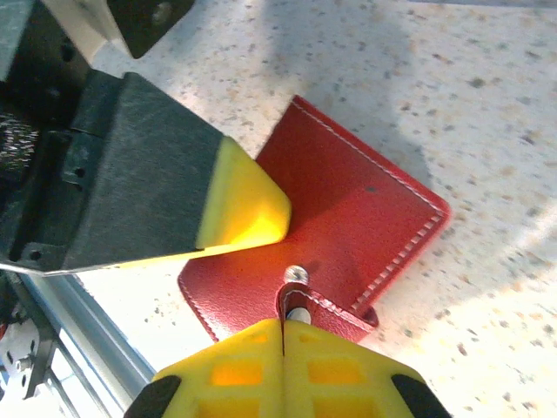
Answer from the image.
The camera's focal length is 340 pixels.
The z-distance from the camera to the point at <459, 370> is 11.0 cm.
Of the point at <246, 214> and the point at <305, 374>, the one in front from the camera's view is the point at <305, 374>.
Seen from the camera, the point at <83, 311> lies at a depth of 25.7 cm.
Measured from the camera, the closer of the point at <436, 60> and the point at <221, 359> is the point at <221, 359>.
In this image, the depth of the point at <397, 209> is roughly 10.8 cm.
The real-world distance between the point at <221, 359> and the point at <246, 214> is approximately 4.6 cm.
